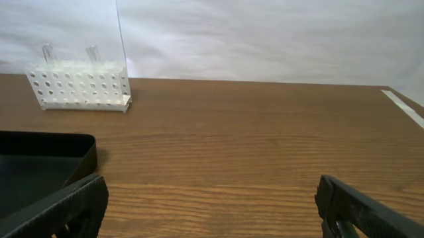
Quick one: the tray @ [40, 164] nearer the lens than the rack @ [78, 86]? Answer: Yes
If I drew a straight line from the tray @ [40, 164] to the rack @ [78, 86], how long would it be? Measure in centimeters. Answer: 17.3 cm
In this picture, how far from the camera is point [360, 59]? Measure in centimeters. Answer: 59.3 cm
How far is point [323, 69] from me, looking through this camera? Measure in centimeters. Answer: 61.0 cm
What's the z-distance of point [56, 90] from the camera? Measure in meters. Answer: 0.439 m
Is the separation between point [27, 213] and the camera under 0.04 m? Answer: No
